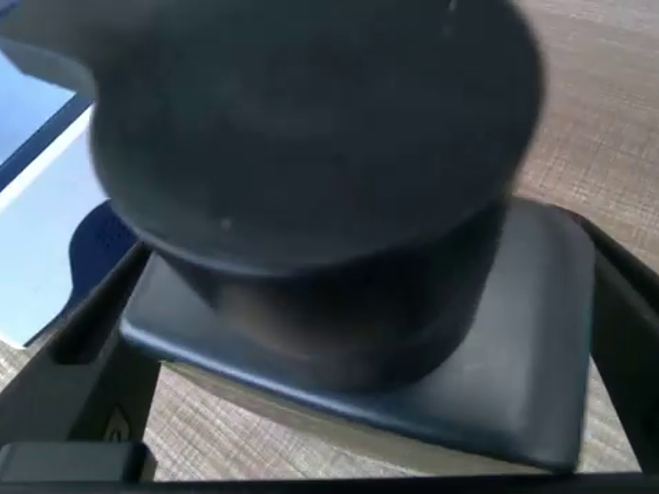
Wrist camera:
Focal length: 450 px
From the viewpoint of this photo, the surface at (596, 431) is 14 cm away.
In camera coordinates, the surface at (164, 442) has a depth of 16 cm.
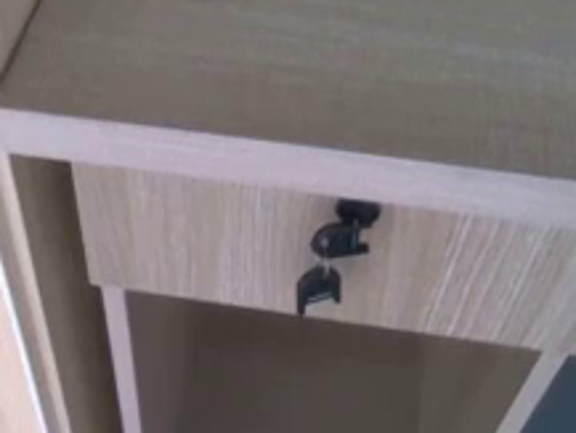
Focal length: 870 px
From the viewpoint of this photo, the key near (333, 245) is 42 cm away.
In camera coordinates, the surface at (561, 134) has a depth of 41 cm.
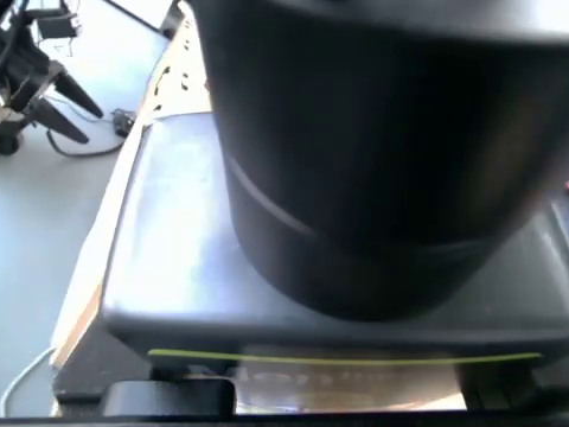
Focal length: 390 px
From the viewpoint of this photo, the surface at (97, 363) is 7 cm away.
In camera coordinates, the surface at (2, 87) has a depth of 43 cm.
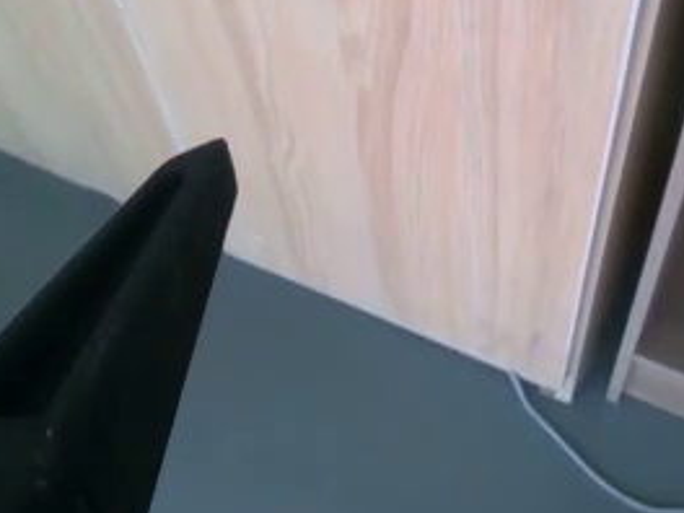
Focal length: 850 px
From the viewpoint of this photo, the surface at (356, 270) is 89 cm away.
In camera coordinates, the surface at (211, 37) has a depth of 69 cm.
